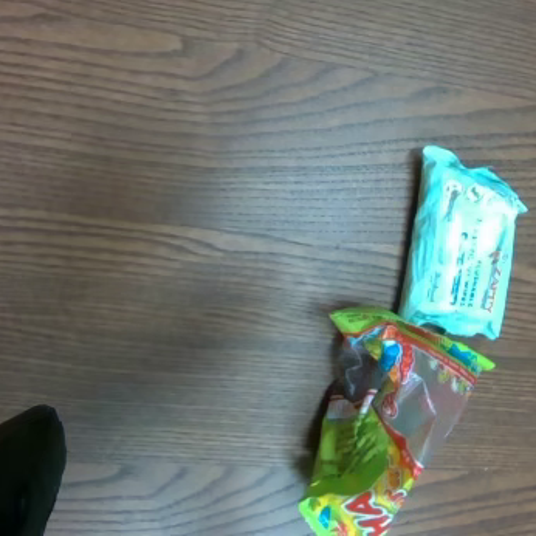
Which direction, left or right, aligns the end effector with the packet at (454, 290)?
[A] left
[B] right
B
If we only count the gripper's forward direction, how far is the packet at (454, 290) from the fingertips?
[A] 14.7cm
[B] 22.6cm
B
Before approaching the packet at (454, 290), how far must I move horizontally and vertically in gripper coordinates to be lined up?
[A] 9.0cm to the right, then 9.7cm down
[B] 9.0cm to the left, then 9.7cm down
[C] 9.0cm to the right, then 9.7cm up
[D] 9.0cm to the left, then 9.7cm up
A
